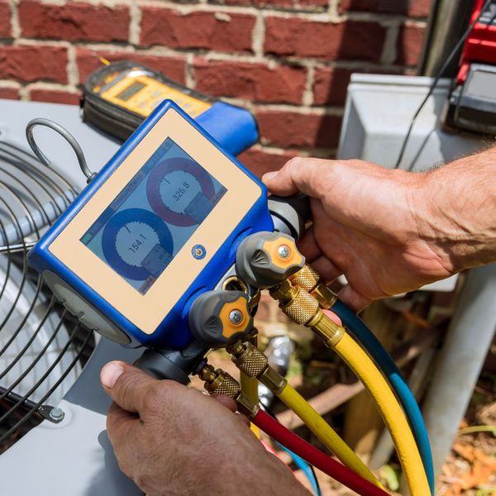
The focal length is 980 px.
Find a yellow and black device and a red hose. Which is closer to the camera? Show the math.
Yellow and black device: at (134, 97), depth ≈ 123.0 cm
Red hose: at (316, 456), depth ≈ 101.5 cm
Comparison: 101.5 < 123.0
Answer: red hose
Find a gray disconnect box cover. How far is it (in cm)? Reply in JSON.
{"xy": [392, 124], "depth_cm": 126.4}
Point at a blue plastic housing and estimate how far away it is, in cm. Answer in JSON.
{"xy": [202, 283], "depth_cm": 98.5}
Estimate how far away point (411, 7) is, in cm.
151.7
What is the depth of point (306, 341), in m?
1.911
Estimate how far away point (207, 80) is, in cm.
160.0
